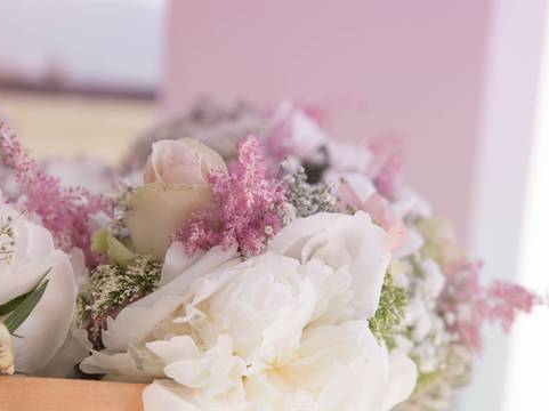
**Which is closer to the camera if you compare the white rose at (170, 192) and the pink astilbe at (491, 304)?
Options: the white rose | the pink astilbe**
the white rose

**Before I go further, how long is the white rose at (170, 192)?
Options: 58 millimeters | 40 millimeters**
58 millimeters

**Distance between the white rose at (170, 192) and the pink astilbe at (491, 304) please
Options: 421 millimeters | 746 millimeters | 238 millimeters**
238 millimeters

